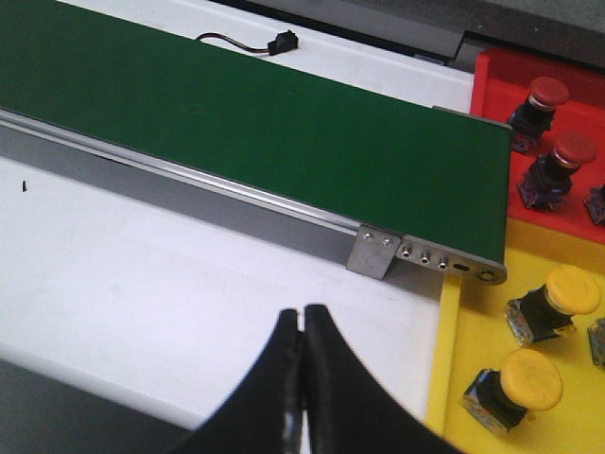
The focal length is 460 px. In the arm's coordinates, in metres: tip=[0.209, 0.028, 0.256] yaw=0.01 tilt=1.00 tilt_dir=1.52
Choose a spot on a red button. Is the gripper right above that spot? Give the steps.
Red button: at (549, 92)
Going straight down, the gripper lands: below the image
Error right in the image ≈ 0.252 m
Error up in the image ≈ 0.320 m
Image right, in the arm's axes = (cos(yaw), sin(yaw)) = (cos(0.01), sin(0.01)) = (1.000, 0.010)
Image up, in the arm's axes = (-sin(yaw), cos(yaw)) = (-0.010, 1.000)
Move = error right × image right + error up × image up = 0.252 × (1.000, 0.010) + 0.320 × (-0.010, 1.000) = (0.249, 0.323) m
New position = tip + move = (0.209, 0.028) + (0.249, 0.323) = (0.458, 0.351) m
Length of the move = √(0.249² + 0.323²) = 0.408 m
Lined up (within 0.02 m)? 0.408 ≥ 0.02, so no
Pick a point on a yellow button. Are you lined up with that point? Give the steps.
Yellow button: at (530, 378)
Going straight down, the gripper lands: below the image
Error right in the image ≈ 0.155 m
Error up in the image ≈ 0.049 m
Image right, in the arm's axes = (cos(yaw), sin(yaw)) = (cos(0.01), sin(0.01)) = (1.000, 0.010)
Image up, in the arm's axes = (-sin(yaw), cos(yaw)) = (-0.010, 1.000)
Move = error right × image right + error up × image up = 0.155 × (1.000, 0.010) + 0.049 × (-0.010, 1.000) = (0.155, 0.051) m
New position = tip + move = (0.209, 0.028) + (0.155, 0.051) = (0.364, 0.079) m
Length of the move = √(0.155² + 0.051²) = 0.163 m
Lined up (within 0.02 m)? 0.163 ≥ 0.02, so no
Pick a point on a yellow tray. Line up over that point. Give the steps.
Yellow tray: at (475, 340)
Going straight down, the gripper lands: below the image
Error right in the image ≈ 0.161 m
Error up in the image ≈ 0.103 m
Image right, in the arm's axes = (cos(yaw), sin(yaw)) = (cos(0.01), sin(0.01)) = (1.000, 0.010)
Image up, in the arm's axes = (-sin(yaw), cos(yaw)) = (-0.010, 1.000)
Move = error right × image right + error up × image up = 0.161 × (1.000, 0.010) + 0.103 × (-0.010, 1.000) = (0.160, 0.105) m
New position = tip + move = (0.209, 0.028) + (0.160, 0.105) = (0.369, 0.133) m
Length of the move = √(0.160² + 0.105²) = 0.191 m
Lined up before the move (within 0.02 m)? 0.191 ≥ 0.02, so no
